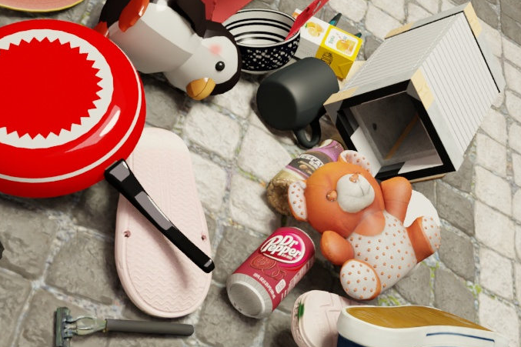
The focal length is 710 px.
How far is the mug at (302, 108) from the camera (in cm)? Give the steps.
Edge pixels: (326, 63), (297, 144)
Real size across the line of sight: about 12.2 cm
Size in pixels = sqrt((326 - 297)^2 + (144 - 63)^2) = 86 px
Distance from the camera = focal length * real size / size in pixels = 710 * 12.2 / 86 = 100.7 cm
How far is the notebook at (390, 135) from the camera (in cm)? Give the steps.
Edge pixels: (327, 101), (454, 170)
Real size across the line of sight: about 23.2 cm
Size in pixels = sqrt((454 - 327)^2 + (170 - 101)^2) = 145 px
Distance from the camera = focal length * real size / size in pixels = 710 * 23.2 / 145 = 113.6 cm
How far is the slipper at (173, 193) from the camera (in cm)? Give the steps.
Edge pixels: (162, 129), (162, 318)
Real size across the line of sight: about 21.1 cm
Size in pixels = 318 - 129 = 189 px
Distance from the camera = focal length * real size / size in pixels = 710 * 21.1 / 189 = 79.3 cm
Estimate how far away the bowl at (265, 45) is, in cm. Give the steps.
Edge pixels: (230, 33), (300, 33)
Real size across the line of sight: about 10.0 cm
Size in pixels = 300 - 230 = 70 px
Distance from the camera = focal length * real size / size in pixels = 710 * 10.0 / 70 = 101.4 cm
